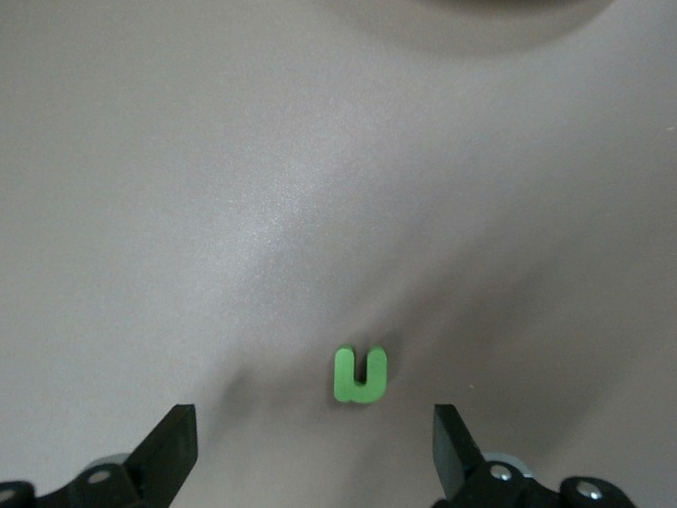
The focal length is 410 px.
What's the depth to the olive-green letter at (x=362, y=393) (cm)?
18

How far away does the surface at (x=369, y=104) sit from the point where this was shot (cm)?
19

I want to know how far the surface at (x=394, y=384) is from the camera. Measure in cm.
19

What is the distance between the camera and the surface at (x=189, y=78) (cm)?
19

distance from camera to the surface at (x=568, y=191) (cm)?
19

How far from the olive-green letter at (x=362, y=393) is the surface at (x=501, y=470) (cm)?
9

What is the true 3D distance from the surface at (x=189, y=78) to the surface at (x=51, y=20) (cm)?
7

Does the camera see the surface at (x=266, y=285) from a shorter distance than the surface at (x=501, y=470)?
No

